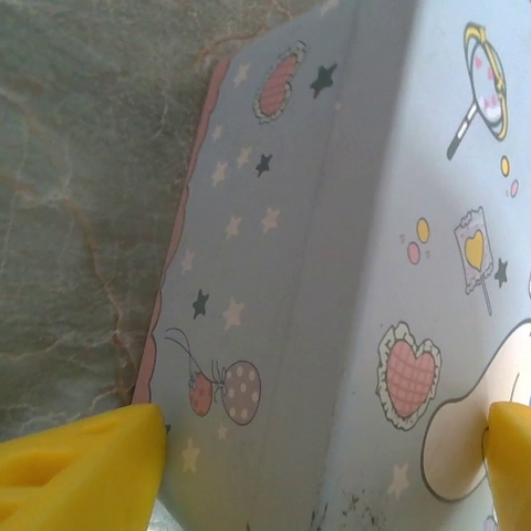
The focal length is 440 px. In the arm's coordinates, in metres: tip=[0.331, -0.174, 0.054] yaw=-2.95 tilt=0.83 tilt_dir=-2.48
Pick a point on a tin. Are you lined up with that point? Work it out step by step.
Tin: pixel (409, 221)
Spot straight below the gripper: (320, 427)
Error right in the image: about -0.004 m
Error up in the image: about 0.044 m
Image right, in the arm's axes = (cos(yaw), sin(yaw)) = (cos(-2.95), sin(-2.95)) = (-0.982, -0.190)
Image up, in the arm's axes = (-sin(yaw), cos(yaw)) = (0.190, -0.982)
Move = error right * image right + error up * image up = -0.004 * (-0.982, -0.190) + 0.044 * (0.190, -0.982) = (0.012, -0.042) m
New position = tip + move = (0.331, -0.174) + (0.012, -0.042) = (0.343, -0.216) m
Length of the move = sqrt(0.012^2 + (-0.042)^2) = 0.044 m
Lined up (within 0.02 m)? 0.044 >= 0.02, so no
